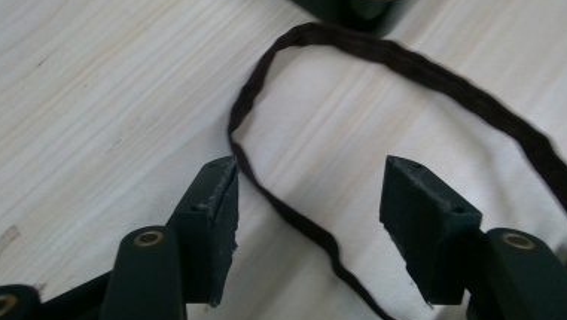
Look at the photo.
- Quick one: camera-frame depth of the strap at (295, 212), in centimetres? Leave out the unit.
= 13.8
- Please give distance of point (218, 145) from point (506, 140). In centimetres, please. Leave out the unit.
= 13.4
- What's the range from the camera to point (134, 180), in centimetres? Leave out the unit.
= 14.1
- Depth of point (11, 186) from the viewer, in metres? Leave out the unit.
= 0.140
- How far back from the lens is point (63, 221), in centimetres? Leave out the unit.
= 13.6
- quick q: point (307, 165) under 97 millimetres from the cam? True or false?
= false
